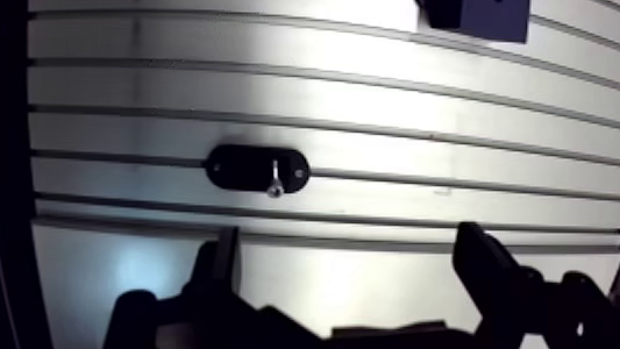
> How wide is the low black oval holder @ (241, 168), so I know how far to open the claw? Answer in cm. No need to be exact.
5 centimetres
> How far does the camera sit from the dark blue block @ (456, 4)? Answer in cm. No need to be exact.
35 centimetres
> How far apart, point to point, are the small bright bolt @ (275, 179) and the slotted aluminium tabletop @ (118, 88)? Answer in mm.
183 millimetres
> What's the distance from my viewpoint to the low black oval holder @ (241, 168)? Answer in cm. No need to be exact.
44 centimetres
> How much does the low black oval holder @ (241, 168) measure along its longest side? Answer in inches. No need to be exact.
4 inches
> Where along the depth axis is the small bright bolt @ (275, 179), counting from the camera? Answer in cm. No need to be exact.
42 centimetres
